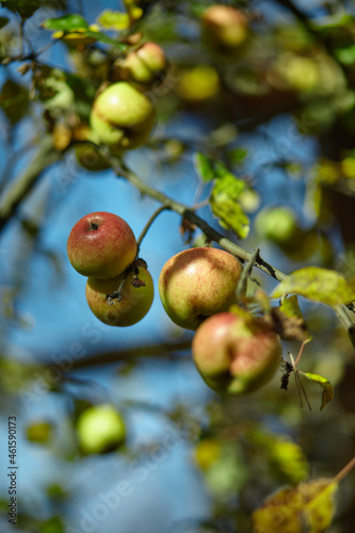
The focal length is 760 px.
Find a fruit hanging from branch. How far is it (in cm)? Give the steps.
Pixel: (101, 245)
Endpoints: (68, 254), (134, 237)
Span in the image = √((134 - 68)² + (254 - 237)²) = 68 px
Actual span ≈ 5.3 cm
Depth = focal length · actual span / span in the image = 760 · 5.3 / 68 = 59.2 cm
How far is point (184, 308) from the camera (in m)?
0.593
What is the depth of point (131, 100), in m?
0.747
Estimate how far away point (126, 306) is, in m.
0.605
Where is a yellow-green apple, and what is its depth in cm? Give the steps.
Pixel: (236, 353)
Endpoints: (192, 343), (279, 361)
Span in the image = √((279 - 192)² + (361 - 343)²) = 89 px
Actual span ≈ 6.0 cm
Depth = focal length · actual span / span in the image = 760 · 6.0 / 89 = 51.2 cm
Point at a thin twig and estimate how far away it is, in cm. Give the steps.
Pixel: (246, 273)
Endpoints: (237, 295), (257, 248)
Span in the image = √((257 - 237)² + (295 - 248)²) = 51 px
Actual span ≈ 3.4 cm
Depth = focal length · actual span / span in the image = 760 · 3.4 / 51 = 50.7 cm
